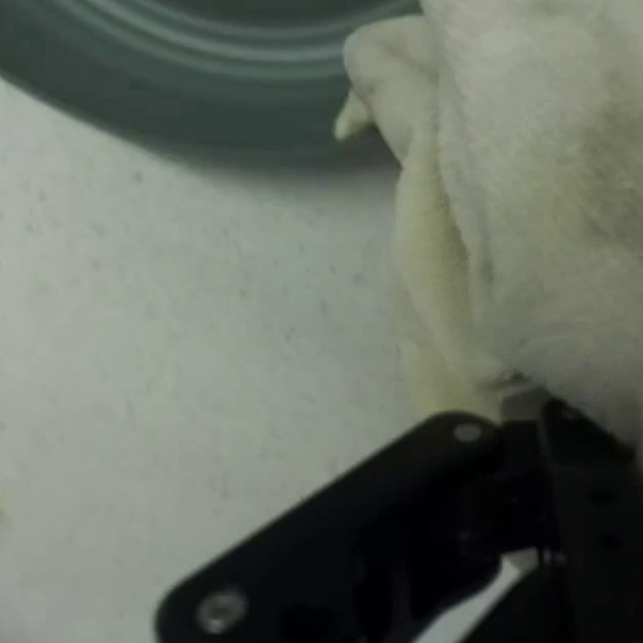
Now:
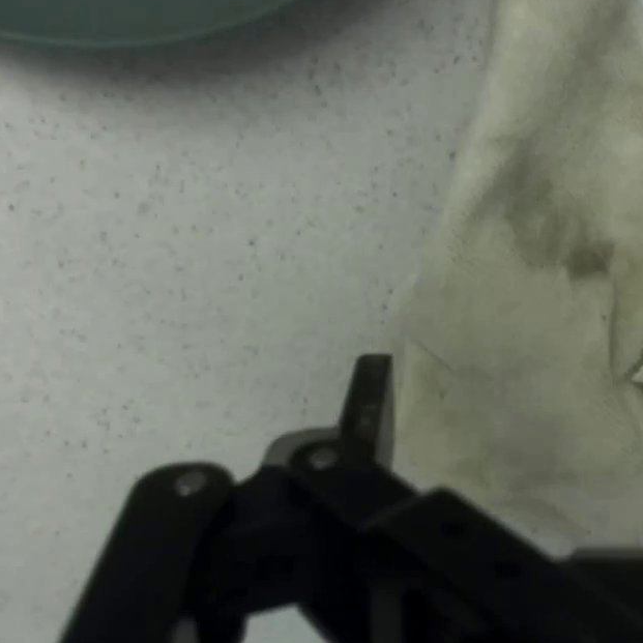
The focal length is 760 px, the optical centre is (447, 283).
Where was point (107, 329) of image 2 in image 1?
[332, 391]
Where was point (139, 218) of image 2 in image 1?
[355, 288]
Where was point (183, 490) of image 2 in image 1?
on the gripper
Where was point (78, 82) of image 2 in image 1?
[293, 173]
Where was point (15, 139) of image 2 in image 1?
[241, 232]
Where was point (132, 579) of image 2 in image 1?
on the gripper
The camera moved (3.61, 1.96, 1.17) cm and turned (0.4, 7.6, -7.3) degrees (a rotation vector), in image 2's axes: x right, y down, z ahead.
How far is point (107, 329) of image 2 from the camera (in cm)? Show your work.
Same point in image 1: (332, 391)
Lens distortion: small
With the camera's turn undone = (332, 391) rotated by (-0.4, -7.6, 7.3) degrees = (212, 377)
Disparity in x = 212 − 107 = 105 px
Pixels from centre = 212 − 447 = -235 px
Depth = (focal length × move right − pixels from centre × move ahead) ÷ disparity = (760 × 3.61 − (-235) × 1.17) ÷ 105 = (2743.6 − (-274.95)) ÷ 105 = 3018.55 ÷ 105 = 28.7 cm
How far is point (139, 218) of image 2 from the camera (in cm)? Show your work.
Same point in image 1: (355, 288)
Lens distortion: small
With the camera's turn undone = (355, 288) rotated by (-0.4, -7.6, 7.3) degrees = (250, 275)
Disparity in x = 250 − 139 = 111 px
Pixels from centre = 250 − 447 = -197 px
Depth = (focal length × move right − pixels from centre × move ahead) ÷ disparity = (760 × 3.61 − (-197) × 1.17) ÷ 111 = (2743.6 − (-230.49)) ÷ 111 = 2974.09 ÷ 111 = 26.8 cm
